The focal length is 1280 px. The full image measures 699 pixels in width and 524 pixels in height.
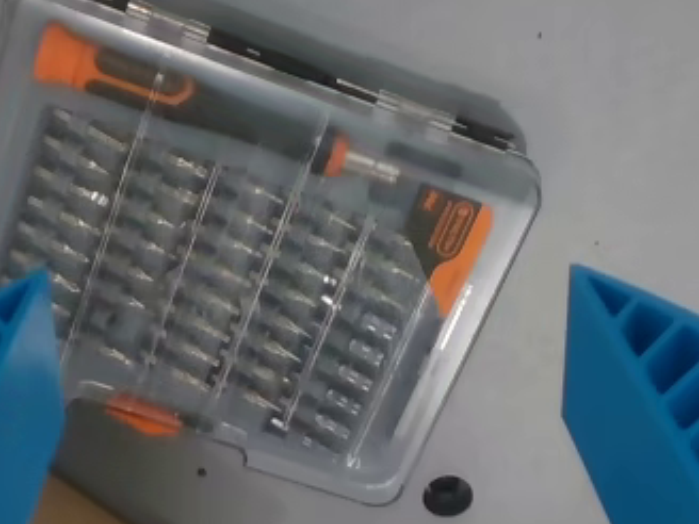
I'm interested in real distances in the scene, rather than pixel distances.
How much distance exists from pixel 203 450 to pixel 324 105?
14.1 cm

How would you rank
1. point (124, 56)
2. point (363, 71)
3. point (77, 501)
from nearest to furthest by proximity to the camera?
point (124, 56)
point (363, 71)
point (77, 501)

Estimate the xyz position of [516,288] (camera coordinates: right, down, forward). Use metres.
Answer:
(0.057, 0.009, 0.437)

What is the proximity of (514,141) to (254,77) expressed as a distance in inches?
3.42

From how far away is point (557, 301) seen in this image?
0.441m

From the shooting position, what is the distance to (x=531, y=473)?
46.8cm

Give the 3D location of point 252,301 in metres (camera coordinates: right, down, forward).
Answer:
(-0.031, 0.013, 0.414)

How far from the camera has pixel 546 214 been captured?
1.402 ft

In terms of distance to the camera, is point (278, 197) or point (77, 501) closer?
point (278, 197)

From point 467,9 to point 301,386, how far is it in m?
0.133

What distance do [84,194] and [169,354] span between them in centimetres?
6.1

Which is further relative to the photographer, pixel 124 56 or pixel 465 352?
pixel 465 352

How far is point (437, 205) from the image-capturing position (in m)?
0.399

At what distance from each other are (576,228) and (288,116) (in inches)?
4.19

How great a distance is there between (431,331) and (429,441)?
6.2 centimetres

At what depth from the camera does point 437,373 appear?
423 millimetres

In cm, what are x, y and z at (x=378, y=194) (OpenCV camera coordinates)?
(0.9, -2.1, 40.0)

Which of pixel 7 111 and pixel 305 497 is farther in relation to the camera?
pixel 305 497

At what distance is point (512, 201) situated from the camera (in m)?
0.399

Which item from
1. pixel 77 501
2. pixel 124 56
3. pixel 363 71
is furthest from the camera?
pixel 77 501

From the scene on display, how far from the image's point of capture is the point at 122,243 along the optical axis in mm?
406

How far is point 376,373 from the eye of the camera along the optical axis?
1.390 ft

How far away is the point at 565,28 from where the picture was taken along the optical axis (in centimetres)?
40.4
